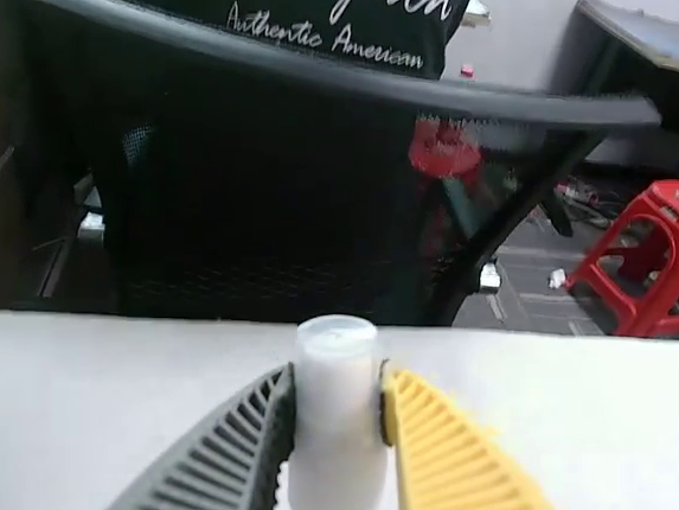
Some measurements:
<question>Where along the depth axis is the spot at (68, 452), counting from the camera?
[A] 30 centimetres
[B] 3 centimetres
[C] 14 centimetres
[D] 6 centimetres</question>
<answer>A</answer>
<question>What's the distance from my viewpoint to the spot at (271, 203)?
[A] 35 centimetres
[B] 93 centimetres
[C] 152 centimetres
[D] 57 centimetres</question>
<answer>D</answer>
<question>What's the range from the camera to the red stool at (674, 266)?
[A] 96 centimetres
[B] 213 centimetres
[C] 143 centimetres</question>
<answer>C</answer>
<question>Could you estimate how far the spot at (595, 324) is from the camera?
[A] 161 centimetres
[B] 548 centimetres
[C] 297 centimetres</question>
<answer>A</answer>
